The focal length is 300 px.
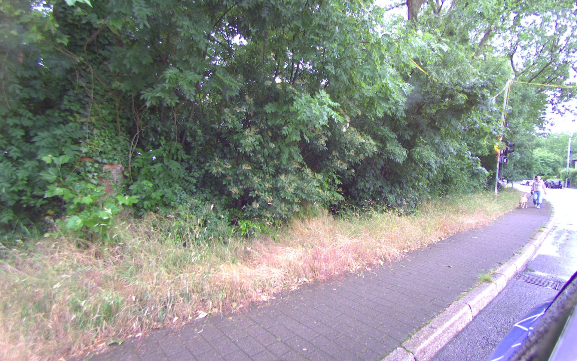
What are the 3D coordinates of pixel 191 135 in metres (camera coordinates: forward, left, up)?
(4.56, 1.42, 0.61)

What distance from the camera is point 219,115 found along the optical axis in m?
4.28

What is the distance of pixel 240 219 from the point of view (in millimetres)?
5255

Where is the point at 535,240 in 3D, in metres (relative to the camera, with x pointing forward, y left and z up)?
(6.72, -5.64, -1.38)

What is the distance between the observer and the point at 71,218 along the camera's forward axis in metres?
3.31

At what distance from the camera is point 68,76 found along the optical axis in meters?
3.83

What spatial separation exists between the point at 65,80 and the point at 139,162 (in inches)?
51.7

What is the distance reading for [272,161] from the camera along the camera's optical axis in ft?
16.3

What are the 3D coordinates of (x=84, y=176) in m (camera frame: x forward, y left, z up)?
(3.81, 2.55, 0.00)

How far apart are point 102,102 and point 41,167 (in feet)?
3.53

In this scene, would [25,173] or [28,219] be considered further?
[28,219]

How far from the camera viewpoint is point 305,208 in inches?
248

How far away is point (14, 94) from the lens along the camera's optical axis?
127 inches

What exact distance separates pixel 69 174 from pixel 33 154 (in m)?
0.42

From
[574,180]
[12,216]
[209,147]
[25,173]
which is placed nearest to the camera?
[25,173]

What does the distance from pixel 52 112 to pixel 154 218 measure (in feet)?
5.93

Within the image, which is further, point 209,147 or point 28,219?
point 209,147

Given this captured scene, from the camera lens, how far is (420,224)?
262 inches

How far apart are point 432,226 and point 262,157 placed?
13.9 ft

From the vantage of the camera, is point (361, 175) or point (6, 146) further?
point (361, 175)

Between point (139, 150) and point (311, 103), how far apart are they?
258cm

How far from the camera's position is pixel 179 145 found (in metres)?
5.25

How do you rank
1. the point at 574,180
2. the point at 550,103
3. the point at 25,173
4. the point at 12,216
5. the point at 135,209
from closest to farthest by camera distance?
the point at 25,173 < the point at 12,216 < the point at 135,209 < the point at 550,103 < the point at 574,180
